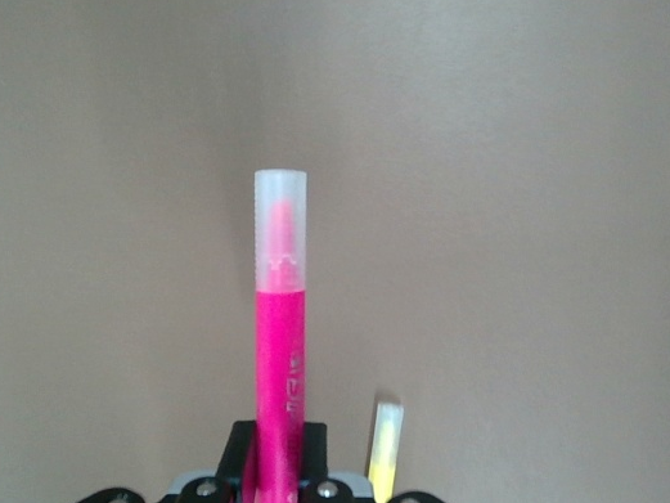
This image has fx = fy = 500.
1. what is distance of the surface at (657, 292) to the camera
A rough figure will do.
The distance from the camera to the surface at (657, 292) is 280 mm.
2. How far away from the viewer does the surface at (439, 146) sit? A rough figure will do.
From the viewpoint of this photo, the surface at (439, 146) is 285 mm away.
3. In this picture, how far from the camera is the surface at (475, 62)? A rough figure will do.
The distance between the lens and the surface at (475, 62) is 281 mm.
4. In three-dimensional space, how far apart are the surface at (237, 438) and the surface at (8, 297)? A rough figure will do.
As the crow flies, the surface at (237, 438) to the surface at (8, 297) is 250 mm.
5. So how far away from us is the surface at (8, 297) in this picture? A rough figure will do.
From the lens, the surface at (8, 297) is about 312 mm away.
